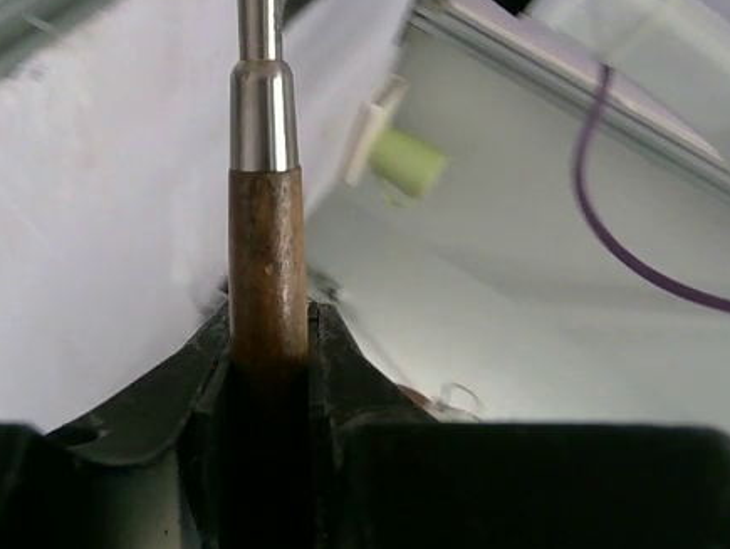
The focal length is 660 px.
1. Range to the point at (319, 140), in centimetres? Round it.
80 cm
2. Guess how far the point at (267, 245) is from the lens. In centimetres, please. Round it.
10 cm
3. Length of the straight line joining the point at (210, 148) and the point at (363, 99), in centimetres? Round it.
44 cm
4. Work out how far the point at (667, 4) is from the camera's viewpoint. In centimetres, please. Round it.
42 cm
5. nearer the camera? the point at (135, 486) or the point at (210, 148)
The point at (135, 486)
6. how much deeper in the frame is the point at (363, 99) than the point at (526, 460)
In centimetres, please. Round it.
85 cm
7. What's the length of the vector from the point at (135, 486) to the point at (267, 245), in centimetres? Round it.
6 cm
